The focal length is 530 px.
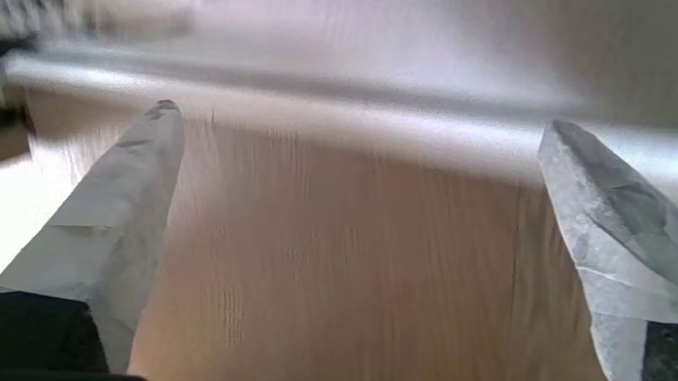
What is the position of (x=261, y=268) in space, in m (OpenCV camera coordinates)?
(-0.070, 0.070, 0.477)

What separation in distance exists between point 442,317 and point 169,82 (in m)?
0.244

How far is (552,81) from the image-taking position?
20.5 centimetres

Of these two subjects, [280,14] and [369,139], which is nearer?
[280,14]

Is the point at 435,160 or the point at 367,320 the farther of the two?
the point at 367,320

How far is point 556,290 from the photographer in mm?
316

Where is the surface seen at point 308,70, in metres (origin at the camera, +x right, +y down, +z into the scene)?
(-0.016, -0.062, 0.265)

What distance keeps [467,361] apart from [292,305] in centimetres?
16.2

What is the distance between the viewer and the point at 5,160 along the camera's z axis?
0.643 metres

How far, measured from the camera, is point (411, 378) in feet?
1.391

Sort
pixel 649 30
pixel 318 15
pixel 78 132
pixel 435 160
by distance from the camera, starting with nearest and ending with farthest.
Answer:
pixel 649 30, pixel 318 15, pixel 435 160, pixel 78 132

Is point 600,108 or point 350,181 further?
point 350,181

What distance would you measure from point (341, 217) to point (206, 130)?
0.142 meters

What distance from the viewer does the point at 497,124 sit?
0.730 feet

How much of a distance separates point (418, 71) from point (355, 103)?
3.9 centimetres

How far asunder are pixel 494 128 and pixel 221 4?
0.522ft

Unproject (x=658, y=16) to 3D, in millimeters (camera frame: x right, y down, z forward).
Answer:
(107, -59, 177)

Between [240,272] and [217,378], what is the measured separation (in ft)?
0.624

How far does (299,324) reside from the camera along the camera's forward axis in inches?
18.88

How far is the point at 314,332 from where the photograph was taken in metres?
0.471

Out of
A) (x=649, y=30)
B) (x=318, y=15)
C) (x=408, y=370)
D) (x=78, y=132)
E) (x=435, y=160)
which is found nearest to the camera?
(x=649, y=30)

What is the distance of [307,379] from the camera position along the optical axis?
51.1 centimetres

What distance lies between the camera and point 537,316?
0.331m
